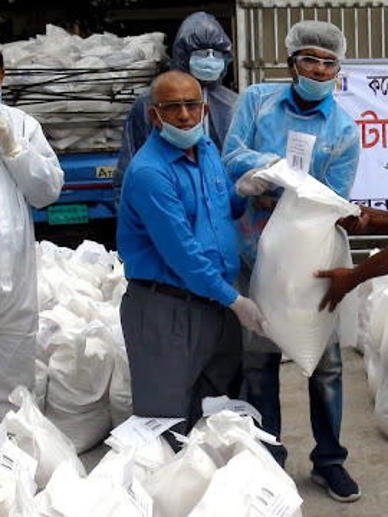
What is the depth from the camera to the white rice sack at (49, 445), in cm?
328.1
